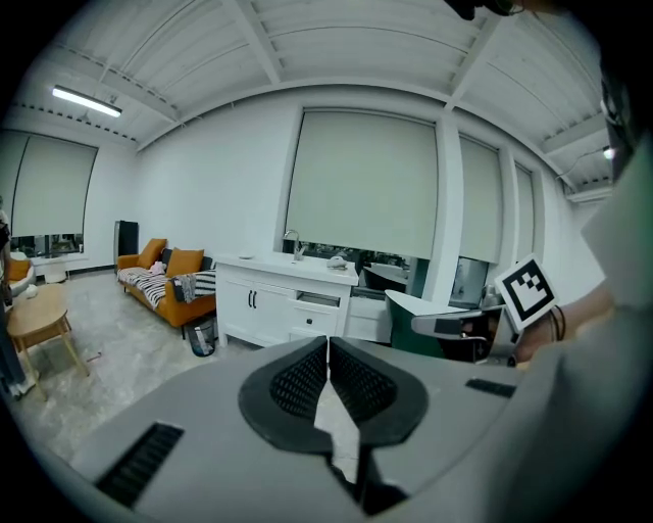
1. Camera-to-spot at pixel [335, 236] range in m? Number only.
1.54
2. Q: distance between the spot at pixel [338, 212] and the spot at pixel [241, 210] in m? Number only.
1.02
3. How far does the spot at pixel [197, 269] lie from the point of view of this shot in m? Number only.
1.47
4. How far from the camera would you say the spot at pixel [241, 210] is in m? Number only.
1.47
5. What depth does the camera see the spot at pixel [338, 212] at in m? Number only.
1.52
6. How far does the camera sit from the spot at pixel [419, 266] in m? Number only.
1.72
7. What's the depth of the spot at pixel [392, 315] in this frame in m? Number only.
0.96
